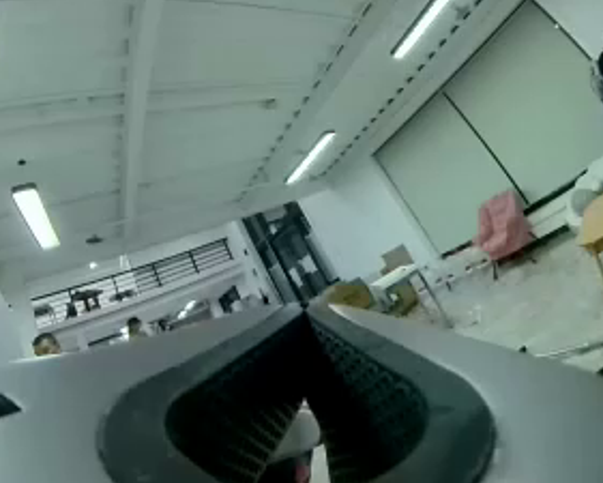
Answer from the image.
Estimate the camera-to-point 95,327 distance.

4.86 metres

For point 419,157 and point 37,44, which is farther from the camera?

point 419,157

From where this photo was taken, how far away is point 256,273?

5.77 metres

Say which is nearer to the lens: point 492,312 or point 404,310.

point 492,312

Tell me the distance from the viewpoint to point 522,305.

2.70 metres

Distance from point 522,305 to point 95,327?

5.72 metres

